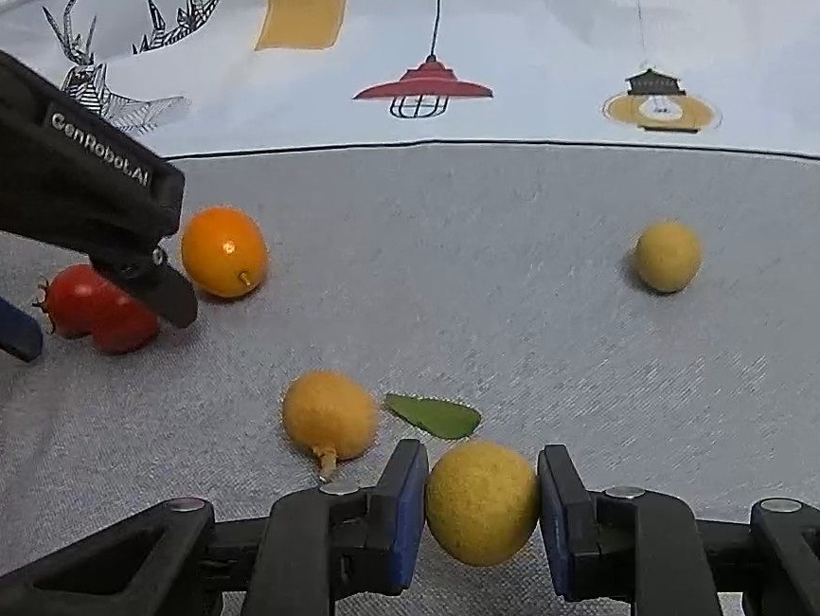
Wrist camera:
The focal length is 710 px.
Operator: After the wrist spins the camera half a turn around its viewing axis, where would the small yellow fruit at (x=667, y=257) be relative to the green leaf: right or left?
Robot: Left
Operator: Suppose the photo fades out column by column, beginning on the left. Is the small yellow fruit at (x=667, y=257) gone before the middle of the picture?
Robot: No
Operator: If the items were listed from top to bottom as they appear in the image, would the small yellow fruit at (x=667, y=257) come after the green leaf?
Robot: No
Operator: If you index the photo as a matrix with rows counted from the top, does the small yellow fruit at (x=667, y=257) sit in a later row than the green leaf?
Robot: No
